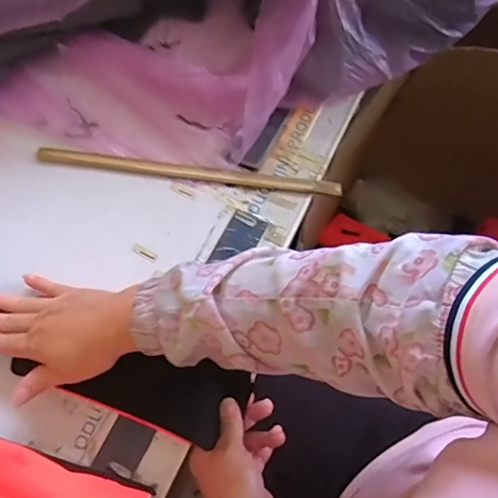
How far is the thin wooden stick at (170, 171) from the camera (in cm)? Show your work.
Opposite edges: (35, 154), (341, 191)
True size ~ 34.2 cm
Apparent size = sqrt((341 - 35)**2 + (191 - 154)**2) = 308 px
Focal length ~ 500 px
Distance = focal length * true size / apparent size = 500 * 34.2 / 308 = 55.5 cm
